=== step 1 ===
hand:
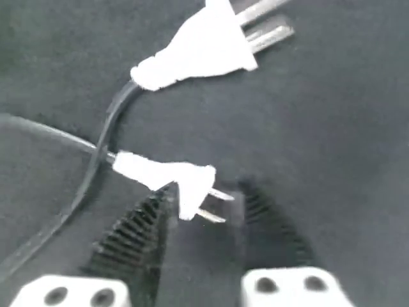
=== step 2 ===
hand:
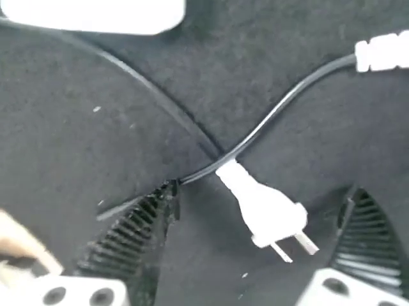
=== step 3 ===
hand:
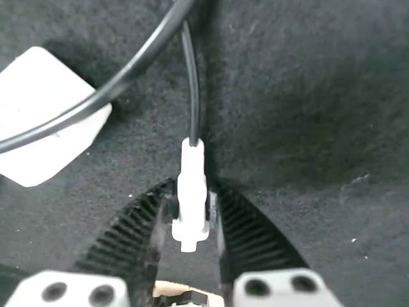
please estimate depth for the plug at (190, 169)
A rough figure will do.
approx. 4 inches
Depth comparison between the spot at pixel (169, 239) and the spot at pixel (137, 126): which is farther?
the spot at pixel (169, 239)
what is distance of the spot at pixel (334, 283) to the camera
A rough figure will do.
approx. 7 inches
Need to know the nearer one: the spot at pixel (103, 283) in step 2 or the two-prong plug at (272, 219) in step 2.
the spot at pixel (103, 283) in step 2
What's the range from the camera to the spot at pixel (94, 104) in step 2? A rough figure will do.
approx. 4 inches
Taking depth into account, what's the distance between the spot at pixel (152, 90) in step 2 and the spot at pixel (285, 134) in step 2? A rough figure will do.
approx. 2 inches
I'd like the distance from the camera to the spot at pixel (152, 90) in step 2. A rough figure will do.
approx. 4 inches
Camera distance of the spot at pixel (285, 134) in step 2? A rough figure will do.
approx. 4 inches
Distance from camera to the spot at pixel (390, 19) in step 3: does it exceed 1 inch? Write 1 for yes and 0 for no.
1
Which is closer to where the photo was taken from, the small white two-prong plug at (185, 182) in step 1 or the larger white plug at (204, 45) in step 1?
the larger white plug
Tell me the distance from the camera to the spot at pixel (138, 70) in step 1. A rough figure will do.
approx. 4 inches
